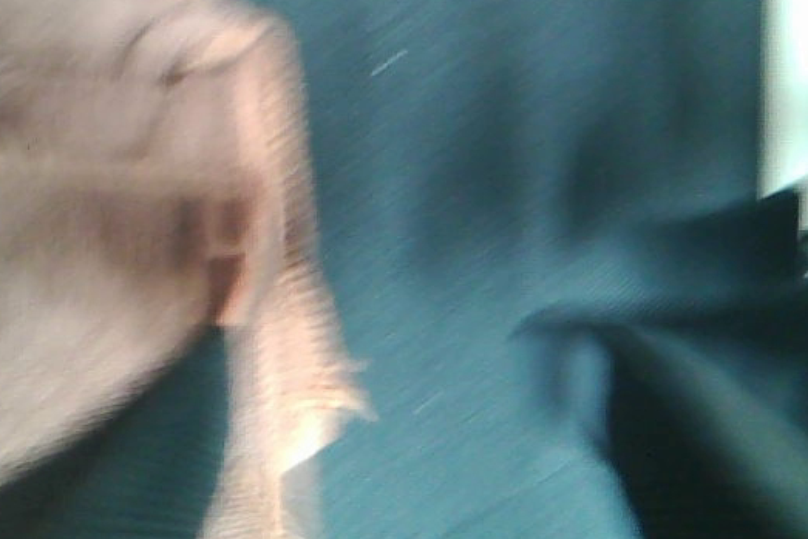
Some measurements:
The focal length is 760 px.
Prompt: how much do i slide the jaws over and up or down so they're lined up on the towel at column 65, row 244
Answer in meters. Count left and down as positive.
Response: [+0.074, -0.001]

Prompt: Determine the axial distance between the fingertips and the towel at column 65, row 244. Answer in meters.
Response: 0.047

